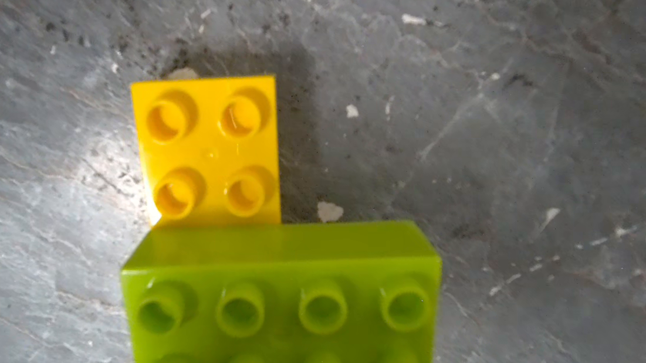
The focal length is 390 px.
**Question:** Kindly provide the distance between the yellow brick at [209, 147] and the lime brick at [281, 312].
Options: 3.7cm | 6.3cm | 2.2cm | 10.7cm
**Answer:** 3.7cm

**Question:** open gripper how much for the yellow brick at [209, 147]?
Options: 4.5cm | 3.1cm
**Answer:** 3.1cm

